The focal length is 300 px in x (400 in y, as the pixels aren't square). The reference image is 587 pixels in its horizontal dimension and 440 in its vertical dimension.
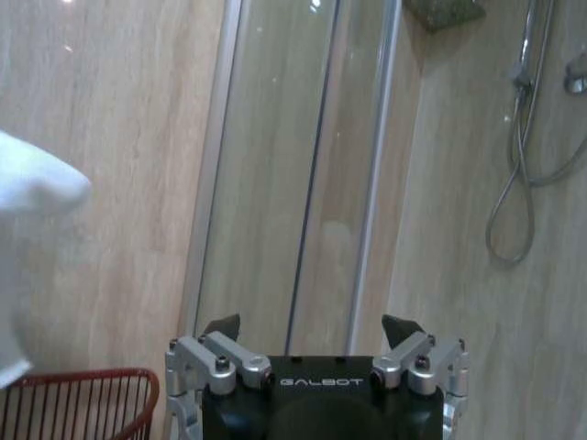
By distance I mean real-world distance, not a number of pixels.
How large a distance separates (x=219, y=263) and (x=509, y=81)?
37.81 inches

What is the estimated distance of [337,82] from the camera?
0.44m

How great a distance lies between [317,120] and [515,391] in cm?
90.9

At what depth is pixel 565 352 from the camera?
82.0 cm

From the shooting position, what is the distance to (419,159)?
1229mm

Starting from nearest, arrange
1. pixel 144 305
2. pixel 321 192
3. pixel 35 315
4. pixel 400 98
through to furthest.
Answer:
1. pixel 321 192
2. pixel 35 315
3. pixel 144 305
4. pixel 400 98

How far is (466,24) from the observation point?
114.7cm

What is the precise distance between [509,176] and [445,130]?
10.67 inches

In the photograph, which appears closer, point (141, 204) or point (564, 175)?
point (141, 204)

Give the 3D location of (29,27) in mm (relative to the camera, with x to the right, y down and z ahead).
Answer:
(-476, -262, 534)

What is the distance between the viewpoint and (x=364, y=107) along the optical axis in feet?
1.38

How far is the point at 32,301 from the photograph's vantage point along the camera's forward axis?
57.3cm

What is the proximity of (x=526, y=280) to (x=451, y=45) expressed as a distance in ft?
2.37

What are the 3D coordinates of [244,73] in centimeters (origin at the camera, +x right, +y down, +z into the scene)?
(-12.5, -26.9, 71.4)

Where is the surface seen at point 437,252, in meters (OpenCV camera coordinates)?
(0.529, 0.082, 1.121)

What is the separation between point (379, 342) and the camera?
1.22m

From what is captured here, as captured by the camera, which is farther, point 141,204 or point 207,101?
point 207,101

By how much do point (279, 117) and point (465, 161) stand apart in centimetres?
84.4

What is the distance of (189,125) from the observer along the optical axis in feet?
2.33

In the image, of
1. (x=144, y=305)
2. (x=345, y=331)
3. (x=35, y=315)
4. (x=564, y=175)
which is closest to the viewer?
(x=345, y=331)

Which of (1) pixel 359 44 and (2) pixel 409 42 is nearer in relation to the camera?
(1) pixel 359 44

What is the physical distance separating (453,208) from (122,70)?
1072mm

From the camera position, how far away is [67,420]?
617mm
